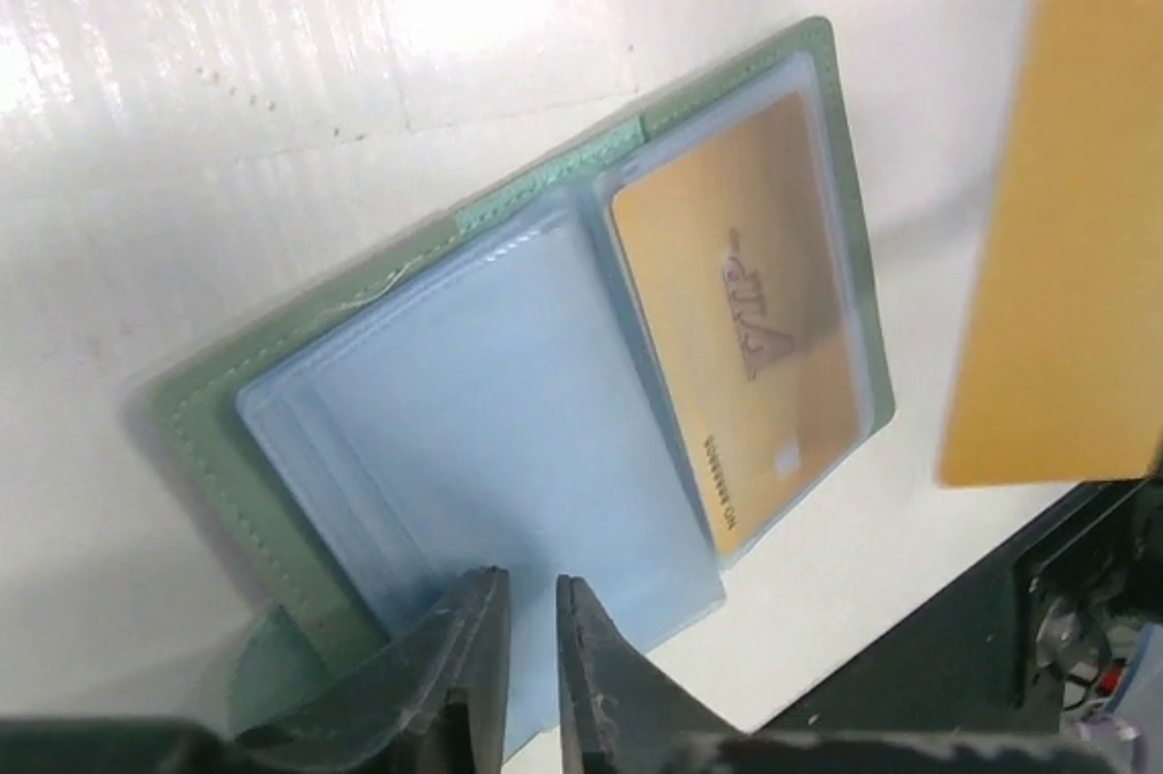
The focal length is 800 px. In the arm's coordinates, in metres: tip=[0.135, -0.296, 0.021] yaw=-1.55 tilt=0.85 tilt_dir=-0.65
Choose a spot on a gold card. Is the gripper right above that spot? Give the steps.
Gold card: pixel (722, 229)
Going straight down, the gripper lands at: (513, 574)
Gap right in the picture ≈ 0.047 m
Gap up in the picture ≈ 0.065 m
Picture right, in the arm's axes = (cos(yaw), sin(yaw)) = (cos(-1.55), sin(-1.55)) = (0.021, -1.000)
Picture up, in the arm's axes = (-sin(yaw), cos(yaw)) = (1.000, 0.021)
Move = gap right × picture right + gap up × picture up = 0.047 × (0.021, -1.000) + 0.065 × (1.000, 0.021) = (0.066, -0.046) m
Goal = tip + move = (0.135, -0.296) + (0.066, -0.046) = (0.201, -0.342) m
Distance to move = √(0.066² + (-0.046)²) = 0.080 m
Lined up (within 0.02 m)? 0.080 ≥ 0.02, so no
